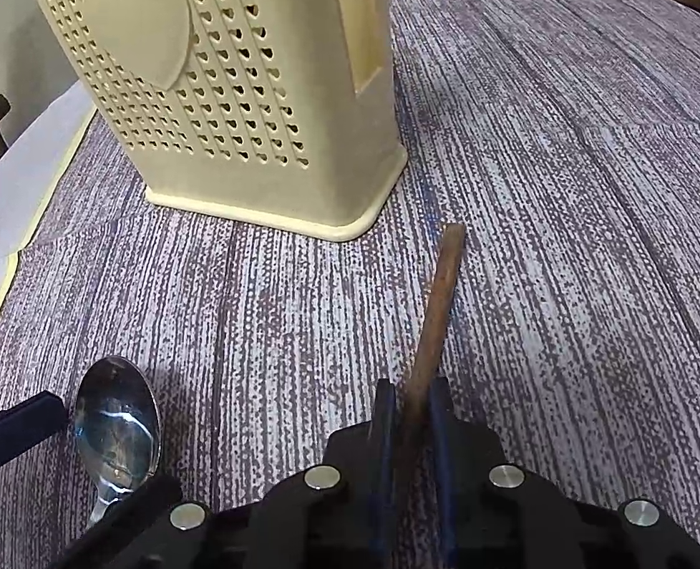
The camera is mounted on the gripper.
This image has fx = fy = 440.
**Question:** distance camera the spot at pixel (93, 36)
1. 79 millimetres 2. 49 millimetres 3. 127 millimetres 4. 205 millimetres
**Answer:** 3. 127 millimetres

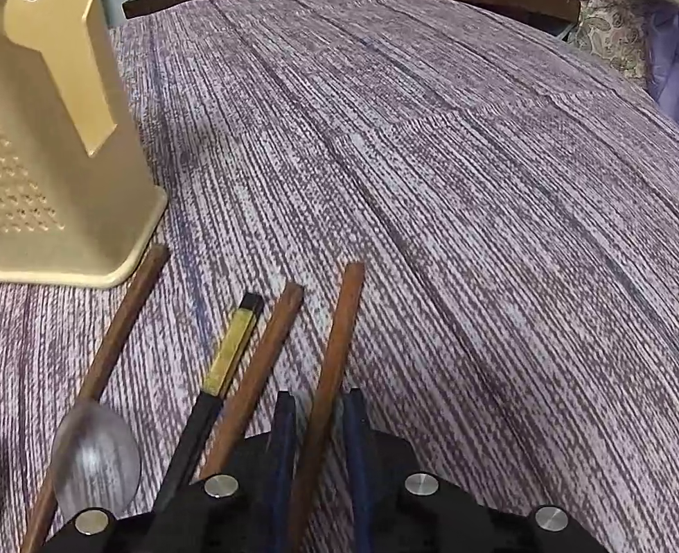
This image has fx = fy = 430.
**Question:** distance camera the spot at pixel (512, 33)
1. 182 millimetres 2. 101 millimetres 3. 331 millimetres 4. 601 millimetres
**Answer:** 3. 331 millimetres

